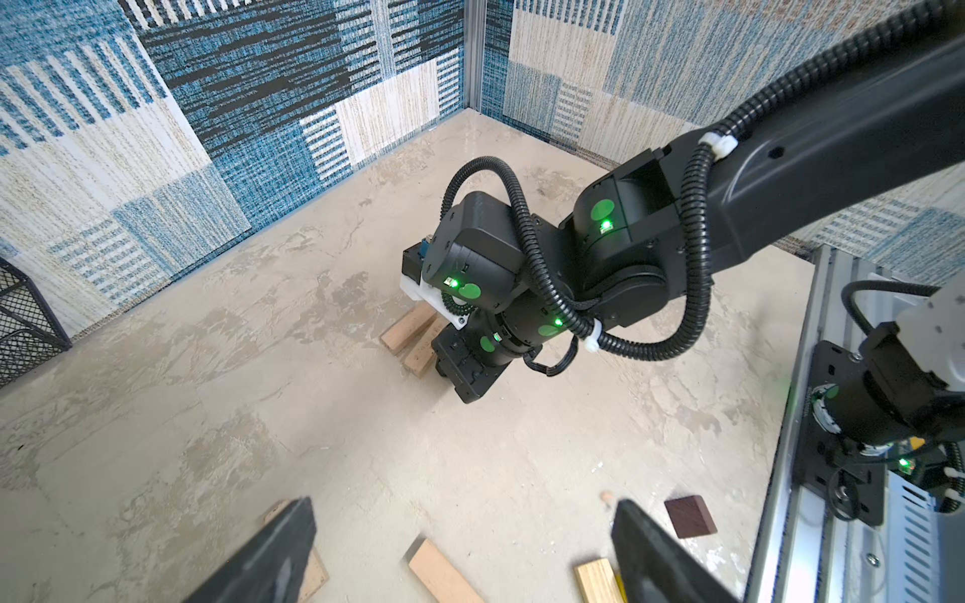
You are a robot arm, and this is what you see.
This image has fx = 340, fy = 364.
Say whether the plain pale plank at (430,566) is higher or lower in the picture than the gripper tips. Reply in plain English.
In the picture, the plain pale plank at (430,566) appears lower than the gripper tips.
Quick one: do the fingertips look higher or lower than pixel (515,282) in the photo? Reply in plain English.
In the photo, the fingertips appear lower than pixel (515,282).
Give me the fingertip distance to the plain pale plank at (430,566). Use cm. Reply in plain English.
The fingertips are 26.4 centimeters from the plain pale plank at (430,566).
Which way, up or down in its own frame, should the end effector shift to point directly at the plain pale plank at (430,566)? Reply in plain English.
To aim directly at the plain pale plank at (430,566), the end effector must shift, in its own frame, down.
